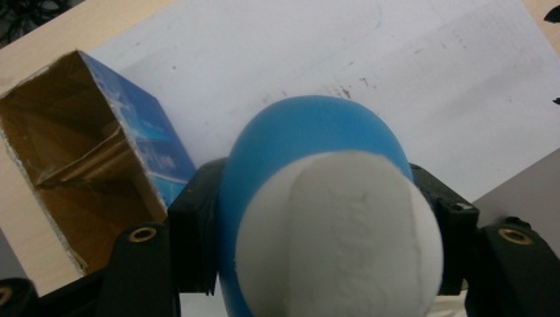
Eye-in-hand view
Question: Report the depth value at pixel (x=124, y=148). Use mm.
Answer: Approximately 309 mm.

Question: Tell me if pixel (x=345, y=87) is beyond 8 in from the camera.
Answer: Yes.

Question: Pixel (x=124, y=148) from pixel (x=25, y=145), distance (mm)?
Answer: The distance is about 90 mm.

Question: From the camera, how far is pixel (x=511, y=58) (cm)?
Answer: Approximately 44 cm.

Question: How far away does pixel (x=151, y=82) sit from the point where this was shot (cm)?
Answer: It's roughly 44 cm from the lens.

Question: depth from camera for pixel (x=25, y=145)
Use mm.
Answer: Its depth is about 285 mm.

